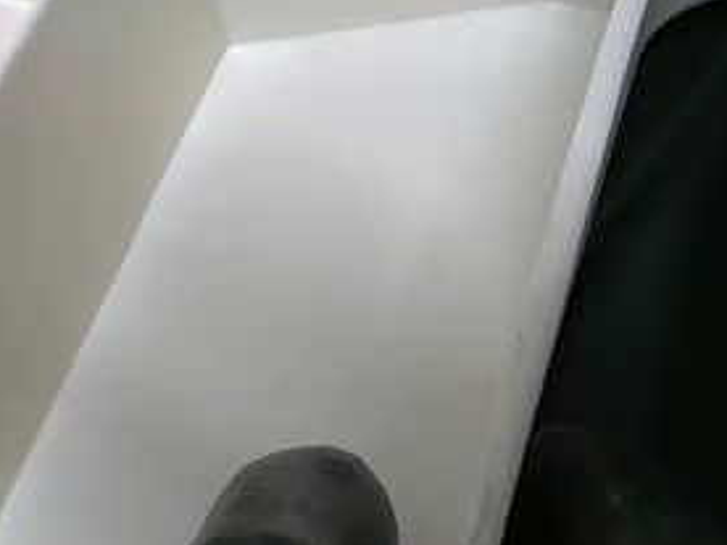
Prompt: How far off is pixel column 362, row 380 from whoever took this picture? Round it.
Response: ~13 cm.

Prompt: the camera and pixel column 185, row 159 more than 30 cm apart?
Response: No.

Prompt: Distance of pixel column 85, row 138 from the lens? Round it.
Response: ~14 cm.

Prompt: How much further away from here is pixel column 409, row 185 than pixel column 683, row 338? Round it.
Response: ~3 cm.

Prompt: Is pixel column 562, row 456 out past 5 cm from the camera?
Response: Yes.

Prompt: Distance of pixel column 409, row 185 relative to pixel column 551, row 464? Round it.
Response: ~7 cm.

Prompt: Is the separation between pixel column 551, row 464 and the camera under 6.8 cm?
Response: No.

